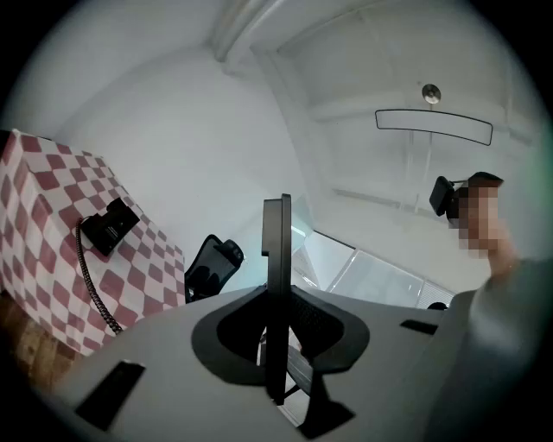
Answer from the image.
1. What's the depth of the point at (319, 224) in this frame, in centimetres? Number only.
236.8
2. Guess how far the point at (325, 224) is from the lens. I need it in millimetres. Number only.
2303
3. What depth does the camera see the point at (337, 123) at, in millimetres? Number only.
1631
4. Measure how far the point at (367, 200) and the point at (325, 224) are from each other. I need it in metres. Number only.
0.920
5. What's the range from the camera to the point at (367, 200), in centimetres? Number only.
208.9
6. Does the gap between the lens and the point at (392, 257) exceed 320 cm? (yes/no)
No.
